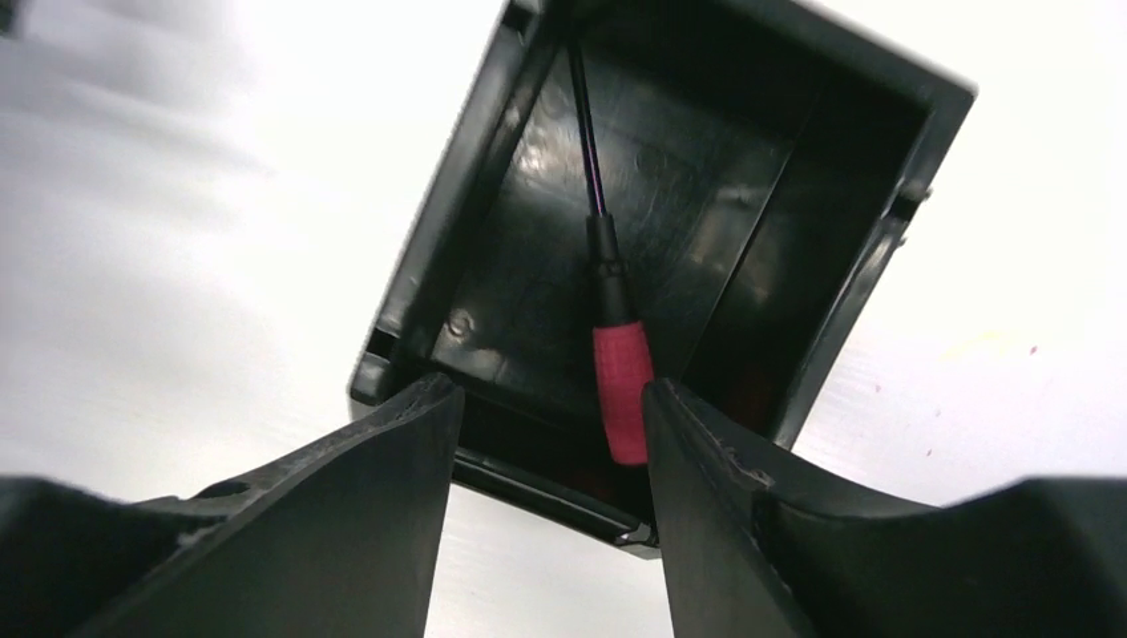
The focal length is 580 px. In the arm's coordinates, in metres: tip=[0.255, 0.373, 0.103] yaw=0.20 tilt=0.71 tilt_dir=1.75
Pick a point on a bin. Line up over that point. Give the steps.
Bin: at (693, 200)
Going straight down, the gripper lands at: (547, 331)
Offset right in the picture ≈ 0.054 m
Offset up in the picture ≈ 0.051 m
Picture right, in the arm's axes = (cos(yaw), sin(yaw)) = (cos(0.20), sin(0.20)) = (0.980, 0.199)
Picture up, in the arm's axes = (-sin(yaw), cos(yaw)) = (-0.199, 0.980)
Move = offset right × picture right + offset up × picture up = 0.054 × (0.980, 0.199) + 0.051 × (-0.199, 0.980) = (0.043, 0.061) m
Goal = tip + move = (0.255, 0.373) + (0.043, 0.061) = (0.298, 0.434) m
Distance to move = √(0.043² + 0.061²) = 0.075 m
Lined up before moving (within 0.02 m)? 0.075 ≥ 0.02, so no
